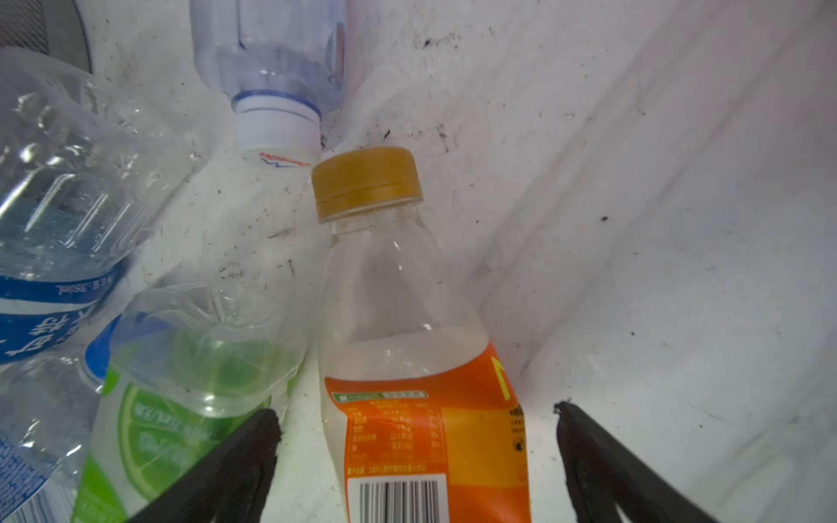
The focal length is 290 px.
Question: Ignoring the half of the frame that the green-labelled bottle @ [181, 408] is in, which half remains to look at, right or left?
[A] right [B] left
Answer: A

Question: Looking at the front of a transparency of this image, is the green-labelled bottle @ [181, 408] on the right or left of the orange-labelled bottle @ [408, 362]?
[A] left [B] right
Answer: A

